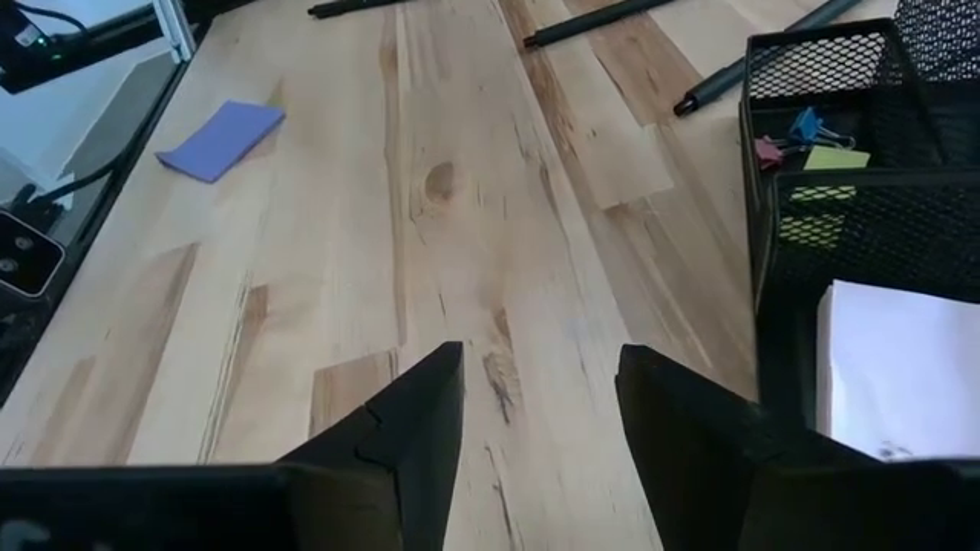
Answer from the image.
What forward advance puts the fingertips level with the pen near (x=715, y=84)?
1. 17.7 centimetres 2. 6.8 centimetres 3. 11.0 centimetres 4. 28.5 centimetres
1. 17.7 centimetres
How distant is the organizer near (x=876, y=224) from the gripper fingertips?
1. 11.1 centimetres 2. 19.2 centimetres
1. 11.1 centimetres
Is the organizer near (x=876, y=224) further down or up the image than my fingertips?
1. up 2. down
1. up
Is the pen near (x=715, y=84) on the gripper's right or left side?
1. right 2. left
1. right
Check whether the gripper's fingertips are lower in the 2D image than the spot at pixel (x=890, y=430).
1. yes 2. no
2. no
